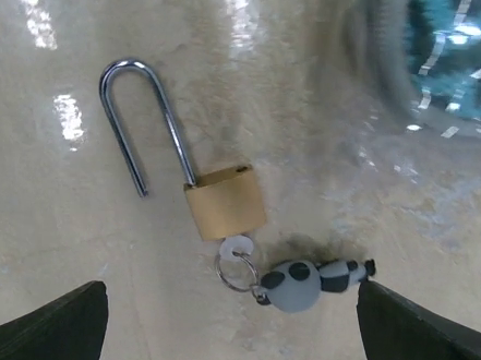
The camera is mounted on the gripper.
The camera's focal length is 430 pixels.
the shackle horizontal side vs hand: left
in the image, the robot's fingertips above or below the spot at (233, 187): below
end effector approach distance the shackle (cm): 6
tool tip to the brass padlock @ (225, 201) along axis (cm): 4
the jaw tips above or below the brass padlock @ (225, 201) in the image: below
